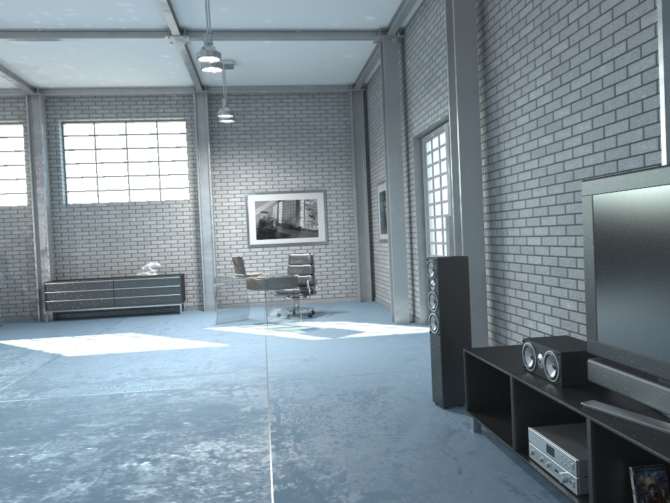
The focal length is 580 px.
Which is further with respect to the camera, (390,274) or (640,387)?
(390,274)

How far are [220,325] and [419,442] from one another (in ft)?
18.1

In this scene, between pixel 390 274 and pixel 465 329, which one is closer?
pixel 465 329

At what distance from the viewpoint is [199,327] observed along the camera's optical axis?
8.38 metres

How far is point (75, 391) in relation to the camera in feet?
16.2

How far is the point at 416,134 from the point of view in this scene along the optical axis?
7.49 m

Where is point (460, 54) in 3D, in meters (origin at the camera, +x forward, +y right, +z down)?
(5.04, 1.09, -1.71)

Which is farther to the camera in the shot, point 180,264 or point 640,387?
point 180,264

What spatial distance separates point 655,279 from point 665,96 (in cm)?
92

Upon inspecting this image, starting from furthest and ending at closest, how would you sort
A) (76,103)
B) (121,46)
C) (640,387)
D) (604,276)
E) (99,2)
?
(76,103) → (121,46) → (99,2) → (604,276) → (640,387)

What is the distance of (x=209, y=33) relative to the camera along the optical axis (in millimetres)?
6245

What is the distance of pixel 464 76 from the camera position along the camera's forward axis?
5048 millimetres

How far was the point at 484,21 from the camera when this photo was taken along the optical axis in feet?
16.8

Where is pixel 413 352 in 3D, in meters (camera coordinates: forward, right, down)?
(5.99, 0.81, 1.04)

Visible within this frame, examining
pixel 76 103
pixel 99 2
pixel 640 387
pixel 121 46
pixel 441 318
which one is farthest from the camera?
pixel 76 103

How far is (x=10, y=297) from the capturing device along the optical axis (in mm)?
10199

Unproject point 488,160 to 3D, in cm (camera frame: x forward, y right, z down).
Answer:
(519, 137, -81)

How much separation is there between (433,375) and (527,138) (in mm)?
1928

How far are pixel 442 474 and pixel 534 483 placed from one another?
44cm

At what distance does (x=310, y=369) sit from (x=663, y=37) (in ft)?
12.8

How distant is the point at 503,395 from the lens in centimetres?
361

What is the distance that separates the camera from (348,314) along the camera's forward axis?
360 inches

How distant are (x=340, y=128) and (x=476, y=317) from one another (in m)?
6.55
